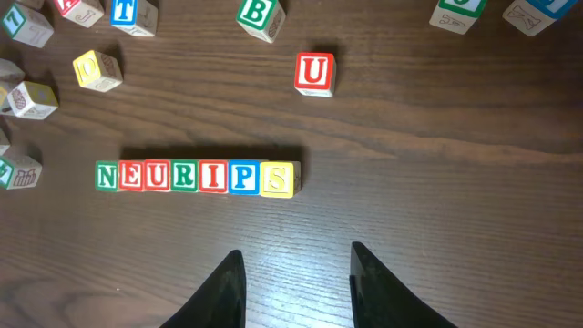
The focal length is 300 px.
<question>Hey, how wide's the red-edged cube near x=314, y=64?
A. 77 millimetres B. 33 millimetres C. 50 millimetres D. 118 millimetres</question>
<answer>B</answer>
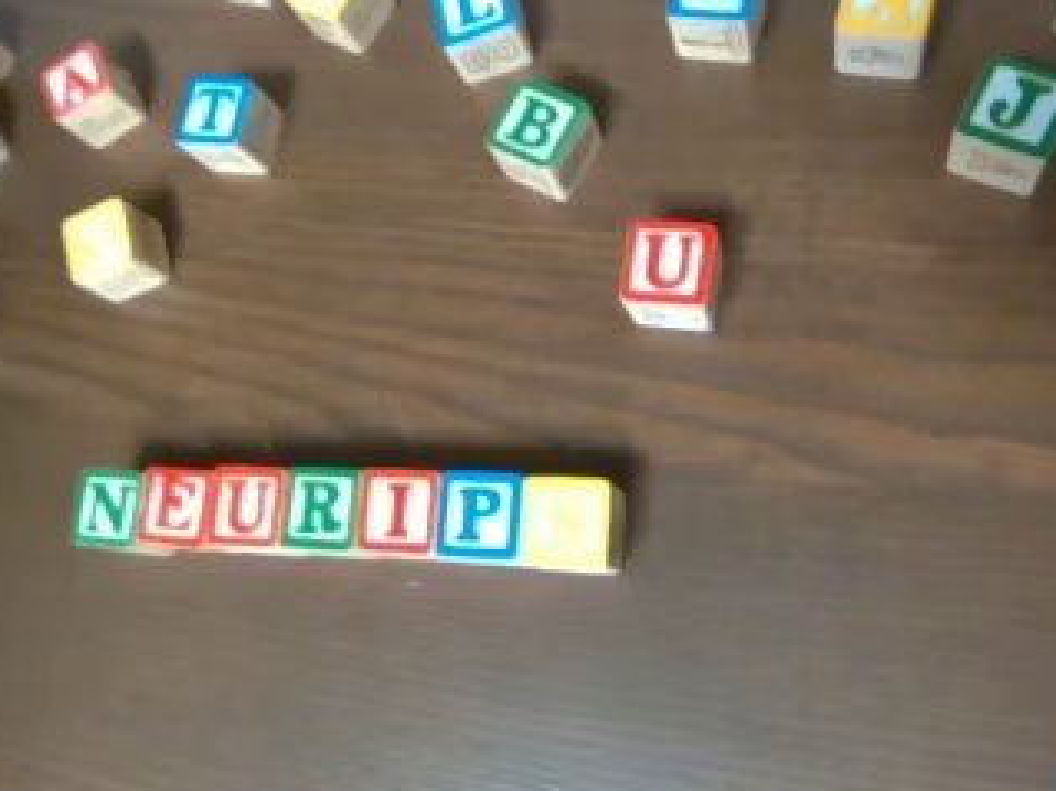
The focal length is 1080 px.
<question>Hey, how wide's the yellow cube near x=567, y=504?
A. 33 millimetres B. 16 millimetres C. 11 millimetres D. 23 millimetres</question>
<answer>A</answer>
